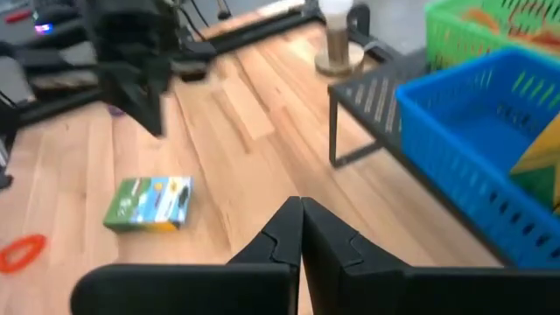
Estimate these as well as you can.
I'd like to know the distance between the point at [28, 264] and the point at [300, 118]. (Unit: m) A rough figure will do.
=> 0.44m
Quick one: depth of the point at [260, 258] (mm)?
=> 61mm
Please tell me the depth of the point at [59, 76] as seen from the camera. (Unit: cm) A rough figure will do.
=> 26cm
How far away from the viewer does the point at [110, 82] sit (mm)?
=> 275mm
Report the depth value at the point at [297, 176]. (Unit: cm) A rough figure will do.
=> 41cm
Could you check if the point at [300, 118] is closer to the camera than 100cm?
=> yes
